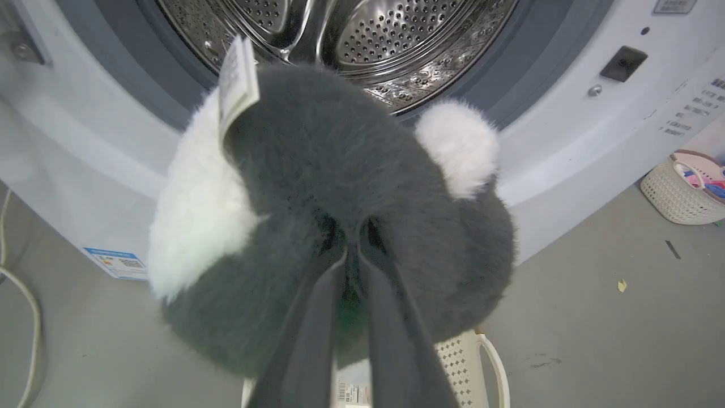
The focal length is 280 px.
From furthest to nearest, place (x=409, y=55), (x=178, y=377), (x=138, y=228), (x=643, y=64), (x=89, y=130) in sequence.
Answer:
(x=409, y=55)
(x=178, y=377)
(x=138, y=228)
(x=89, y=130)
(x=643, y=64)

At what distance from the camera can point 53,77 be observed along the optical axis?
7.55 inches

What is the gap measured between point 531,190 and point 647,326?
2.306 ft

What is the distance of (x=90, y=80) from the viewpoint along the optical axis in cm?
19.6

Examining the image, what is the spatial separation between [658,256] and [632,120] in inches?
35.84

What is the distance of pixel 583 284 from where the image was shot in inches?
25.71

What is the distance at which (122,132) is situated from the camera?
0.23 m

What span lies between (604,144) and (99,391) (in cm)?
66.9

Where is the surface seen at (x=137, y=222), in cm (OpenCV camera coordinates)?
(-24.6, 2.8, 30.5)

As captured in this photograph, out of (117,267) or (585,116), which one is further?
(117,267)

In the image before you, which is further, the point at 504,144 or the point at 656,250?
the point at 656,250

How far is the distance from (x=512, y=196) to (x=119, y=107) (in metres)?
0.35

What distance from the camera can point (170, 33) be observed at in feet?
0.78

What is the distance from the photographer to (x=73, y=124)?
0.22m

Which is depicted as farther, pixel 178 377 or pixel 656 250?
pixel 656 250

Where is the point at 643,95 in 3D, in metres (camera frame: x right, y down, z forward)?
(0.211, -0.076, 0.192)

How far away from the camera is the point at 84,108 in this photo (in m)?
0.21

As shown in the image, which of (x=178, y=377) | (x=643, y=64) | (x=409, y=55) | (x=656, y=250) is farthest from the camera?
(x=656, y=250)

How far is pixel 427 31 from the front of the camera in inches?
20.23

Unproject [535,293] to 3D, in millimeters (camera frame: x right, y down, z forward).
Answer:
(401, 217, 614)

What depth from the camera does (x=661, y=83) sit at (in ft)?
0.60

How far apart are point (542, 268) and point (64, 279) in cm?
96.4

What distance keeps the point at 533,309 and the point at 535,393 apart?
164 mm
